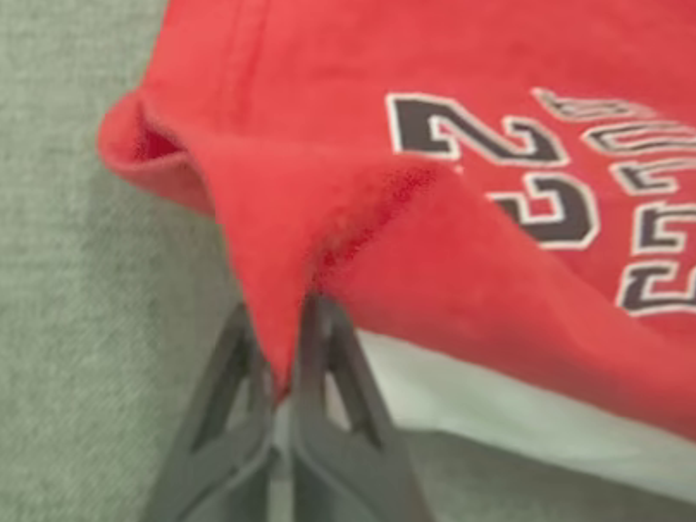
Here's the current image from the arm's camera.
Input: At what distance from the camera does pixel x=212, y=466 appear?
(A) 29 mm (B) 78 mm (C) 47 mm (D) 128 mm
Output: (B)
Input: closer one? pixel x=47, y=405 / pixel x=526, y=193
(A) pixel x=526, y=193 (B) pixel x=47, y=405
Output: (B)
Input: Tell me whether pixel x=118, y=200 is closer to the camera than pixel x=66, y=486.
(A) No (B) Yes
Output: (A)
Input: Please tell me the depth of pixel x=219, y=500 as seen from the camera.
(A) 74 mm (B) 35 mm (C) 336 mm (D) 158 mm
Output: (A)
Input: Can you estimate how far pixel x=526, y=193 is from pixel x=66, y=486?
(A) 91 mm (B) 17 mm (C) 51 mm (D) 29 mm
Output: (A)
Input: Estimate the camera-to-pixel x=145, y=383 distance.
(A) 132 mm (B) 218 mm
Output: (A)
